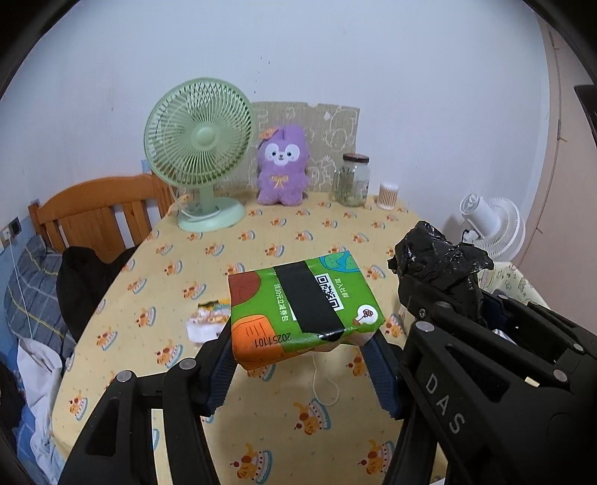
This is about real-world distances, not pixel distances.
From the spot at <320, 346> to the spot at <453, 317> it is 2.2 inches.
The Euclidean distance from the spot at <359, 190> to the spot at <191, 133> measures 17.3 inches.
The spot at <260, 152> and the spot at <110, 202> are 22.7 inches apart.
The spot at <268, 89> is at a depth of 19.8 inches.
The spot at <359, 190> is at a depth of 23.2 inches.
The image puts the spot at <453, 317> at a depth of 2.8 inches.
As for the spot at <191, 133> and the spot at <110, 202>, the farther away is the spot at <110, 202>.
